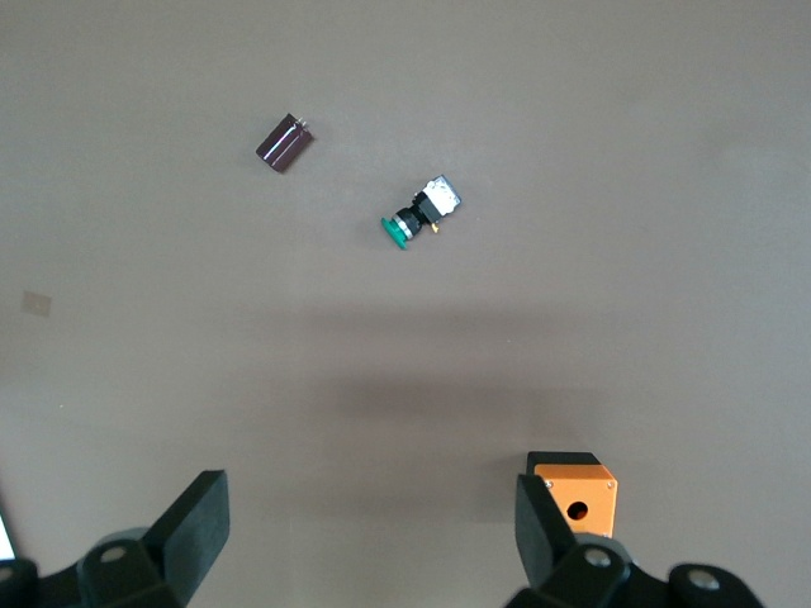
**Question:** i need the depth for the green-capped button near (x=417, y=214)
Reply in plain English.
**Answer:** The green-capped button near (x=417, y=214) has a depth from the camera of 491 mm.

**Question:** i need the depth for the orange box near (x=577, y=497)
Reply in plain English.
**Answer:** The orange box near (x=577, y=497) has a depth from the camera of 502 mm.

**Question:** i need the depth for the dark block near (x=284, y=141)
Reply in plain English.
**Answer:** The dark block near (x=284, y=141) has a depth from the camera of 475 mm.

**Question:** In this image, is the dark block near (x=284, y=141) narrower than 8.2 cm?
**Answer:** Yes

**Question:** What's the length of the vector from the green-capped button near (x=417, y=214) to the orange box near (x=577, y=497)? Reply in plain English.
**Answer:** The vector from the green-capped button near (x=417, y=214) to the orange box near (x=577, y=497) has a length of 332 mm.

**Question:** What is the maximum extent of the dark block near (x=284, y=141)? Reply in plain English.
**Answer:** The actual length of the dark block near (x=284, y=141) is close to 52 mm.

